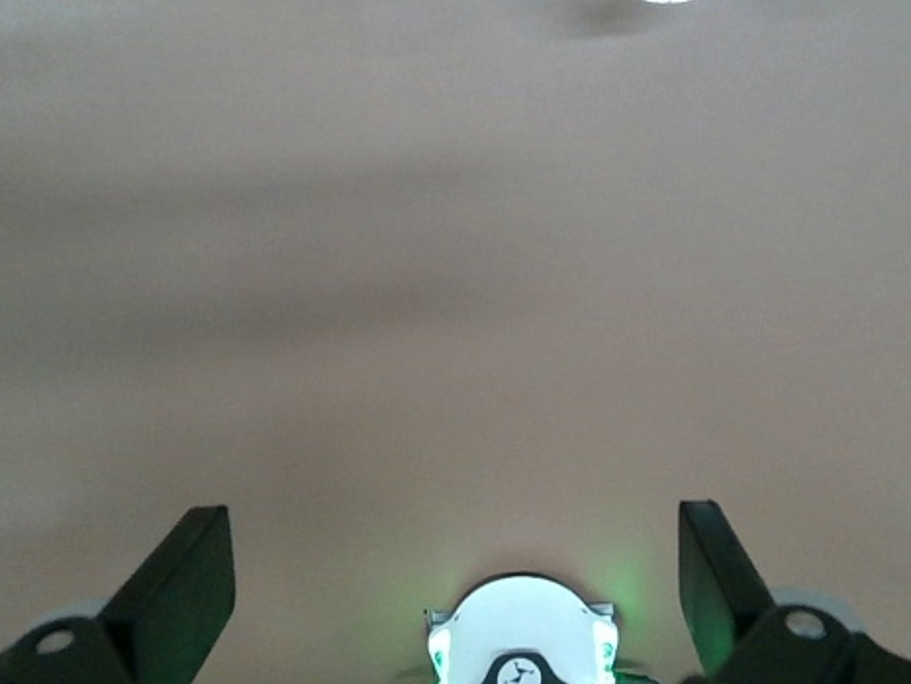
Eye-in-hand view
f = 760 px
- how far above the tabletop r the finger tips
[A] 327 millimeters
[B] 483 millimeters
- B
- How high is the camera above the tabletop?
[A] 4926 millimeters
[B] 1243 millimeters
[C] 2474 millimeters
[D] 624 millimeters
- D
